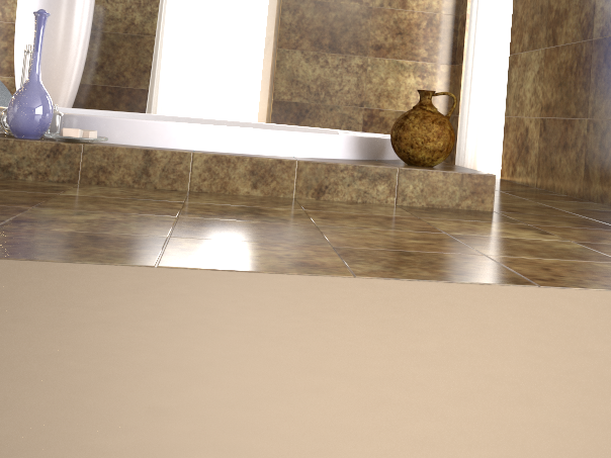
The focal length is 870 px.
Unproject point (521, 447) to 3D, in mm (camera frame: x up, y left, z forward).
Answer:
(-185, -188, 794)

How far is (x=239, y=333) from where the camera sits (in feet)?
3.67

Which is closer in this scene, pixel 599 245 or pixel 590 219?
pixel 599 245

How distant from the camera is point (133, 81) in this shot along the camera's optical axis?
19.3ft

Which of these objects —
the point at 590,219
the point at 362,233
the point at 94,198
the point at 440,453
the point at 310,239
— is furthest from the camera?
the point at 590,219

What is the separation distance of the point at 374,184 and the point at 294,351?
187cm

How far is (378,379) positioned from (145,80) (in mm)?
5191

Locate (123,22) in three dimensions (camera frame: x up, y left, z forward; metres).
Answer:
(1.37, 1.22, 5.83)

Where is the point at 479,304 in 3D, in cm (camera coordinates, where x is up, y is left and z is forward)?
(-12, -27, 139)

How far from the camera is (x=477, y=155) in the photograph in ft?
17.3

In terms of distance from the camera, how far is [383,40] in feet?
19.7

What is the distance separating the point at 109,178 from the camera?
110 inches

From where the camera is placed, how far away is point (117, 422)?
31.5 inches

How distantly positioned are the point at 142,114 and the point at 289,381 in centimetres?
377

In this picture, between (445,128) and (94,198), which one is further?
(445,128)

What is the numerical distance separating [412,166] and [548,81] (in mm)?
1566

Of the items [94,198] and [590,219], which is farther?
[590,219]

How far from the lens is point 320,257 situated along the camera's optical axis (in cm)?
172

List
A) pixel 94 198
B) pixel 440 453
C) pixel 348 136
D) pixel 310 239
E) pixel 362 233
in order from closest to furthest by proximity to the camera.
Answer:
pixel 440 453 → pixel 310 239 → pixel 362 233 → pixel 94 198 → pixel 348 136

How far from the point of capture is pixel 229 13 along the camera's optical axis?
5877 millimetres

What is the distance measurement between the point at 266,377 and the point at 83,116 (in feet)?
7.25

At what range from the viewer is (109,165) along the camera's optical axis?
2799 mm

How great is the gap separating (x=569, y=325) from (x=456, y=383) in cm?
39
